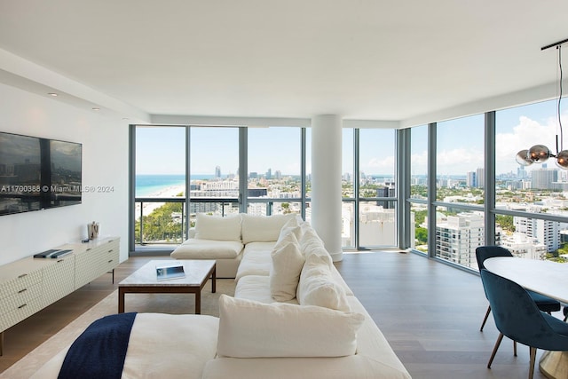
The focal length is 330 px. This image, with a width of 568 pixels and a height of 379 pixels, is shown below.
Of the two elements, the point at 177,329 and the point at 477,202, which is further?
the point at 477,202

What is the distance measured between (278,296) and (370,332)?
0.97 m

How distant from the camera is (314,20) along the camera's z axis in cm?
223

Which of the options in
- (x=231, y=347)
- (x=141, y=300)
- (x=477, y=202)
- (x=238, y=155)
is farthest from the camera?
(x=238, y=155)

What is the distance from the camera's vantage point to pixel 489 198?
4.86 m

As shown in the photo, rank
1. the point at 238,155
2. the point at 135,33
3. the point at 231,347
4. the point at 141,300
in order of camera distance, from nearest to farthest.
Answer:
the point at 231,347 → the point at 135,33 → the point at 141,300 → the point at 238,155

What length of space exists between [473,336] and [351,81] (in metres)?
2.86

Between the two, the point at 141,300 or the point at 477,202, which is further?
the point at 477,202

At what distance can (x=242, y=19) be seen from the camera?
221 centimetres

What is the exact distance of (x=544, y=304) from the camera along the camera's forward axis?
110 inches

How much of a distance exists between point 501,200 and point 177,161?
17.9 feet

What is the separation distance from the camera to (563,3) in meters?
2.01

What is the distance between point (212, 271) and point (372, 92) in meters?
3.04

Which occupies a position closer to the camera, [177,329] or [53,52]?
[177,329]

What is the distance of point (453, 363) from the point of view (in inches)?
104

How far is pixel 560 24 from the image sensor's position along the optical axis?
2299 mm

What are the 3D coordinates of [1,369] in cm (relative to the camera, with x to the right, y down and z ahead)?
(-215, 137, 249)

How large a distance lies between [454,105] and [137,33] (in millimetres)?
4603

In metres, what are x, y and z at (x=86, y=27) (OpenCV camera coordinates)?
(-1.42, -1.16, 2.34)

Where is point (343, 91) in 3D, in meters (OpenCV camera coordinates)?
(0.76, -1.25, 4.18)

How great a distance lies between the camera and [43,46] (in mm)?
2695

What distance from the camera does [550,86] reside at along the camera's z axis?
3.83 meters

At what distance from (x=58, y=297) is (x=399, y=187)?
5908 mm
